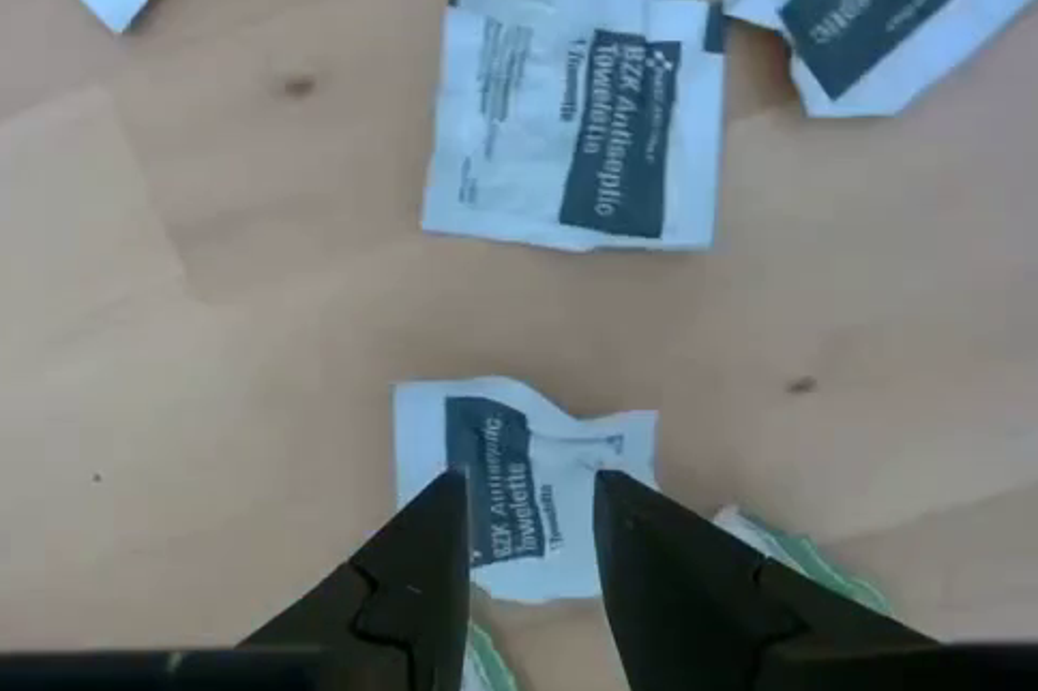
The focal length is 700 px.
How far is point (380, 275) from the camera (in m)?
0.14
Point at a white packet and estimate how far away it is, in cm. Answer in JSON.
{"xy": [479, 428], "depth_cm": 14.4}
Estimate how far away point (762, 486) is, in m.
0.15
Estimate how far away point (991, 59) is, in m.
0.13
